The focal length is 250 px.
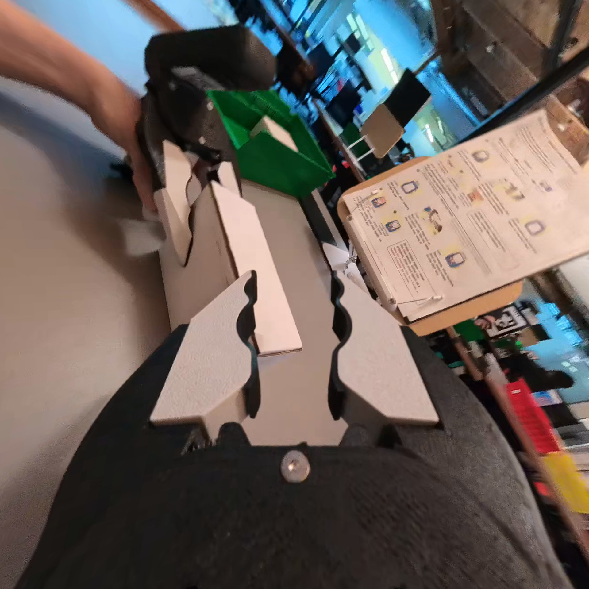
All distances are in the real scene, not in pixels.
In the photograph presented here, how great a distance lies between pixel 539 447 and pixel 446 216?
1662mm

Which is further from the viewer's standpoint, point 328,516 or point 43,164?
point 43,164

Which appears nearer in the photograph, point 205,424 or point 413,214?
point 205,424

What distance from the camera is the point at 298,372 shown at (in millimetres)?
342

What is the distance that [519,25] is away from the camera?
13.006 feet

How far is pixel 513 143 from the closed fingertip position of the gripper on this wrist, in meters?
0.637

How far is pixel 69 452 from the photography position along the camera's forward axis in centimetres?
15.4

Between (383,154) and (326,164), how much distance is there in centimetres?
151.6

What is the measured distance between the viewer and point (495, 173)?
0.488 metres

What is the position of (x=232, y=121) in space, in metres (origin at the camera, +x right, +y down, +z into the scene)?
(-0.143, -0.398, 0.570)

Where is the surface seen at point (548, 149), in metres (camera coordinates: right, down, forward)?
(0.509, -0.291, 0.495)

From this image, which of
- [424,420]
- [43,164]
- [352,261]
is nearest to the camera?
[424,420]

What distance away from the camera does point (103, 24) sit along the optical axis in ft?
1.280

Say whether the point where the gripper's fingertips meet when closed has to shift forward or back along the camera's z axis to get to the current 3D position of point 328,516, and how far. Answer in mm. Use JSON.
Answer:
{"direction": "back", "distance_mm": 109}

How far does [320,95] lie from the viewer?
4.672 m

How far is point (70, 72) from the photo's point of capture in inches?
8.03

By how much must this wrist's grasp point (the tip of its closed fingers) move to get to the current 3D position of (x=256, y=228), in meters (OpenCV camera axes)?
(-0.035, -0.046, 0.076)

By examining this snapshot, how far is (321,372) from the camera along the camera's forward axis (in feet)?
1.240

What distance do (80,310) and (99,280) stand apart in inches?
1.25

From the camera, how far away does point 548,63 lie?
3730 millimetres

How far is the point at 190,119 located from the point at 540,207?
1.976 feet

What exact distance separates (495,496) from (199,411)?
66 mm

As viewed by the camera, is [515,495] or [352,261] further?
[352,261]

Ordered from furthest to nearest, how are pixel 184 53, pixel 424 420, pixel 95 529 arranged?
pixel 184 53 > pixel 424 420 > pixel 95 529

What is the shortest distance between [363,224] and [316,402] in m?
0.358

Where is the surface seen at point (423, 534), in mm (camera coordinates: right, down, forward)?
(22, 40, 41)

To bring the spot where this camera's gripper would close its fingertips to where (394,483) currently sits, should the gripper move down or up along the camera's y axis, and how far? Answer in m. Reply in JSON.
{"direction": "down", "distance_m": 0.051}
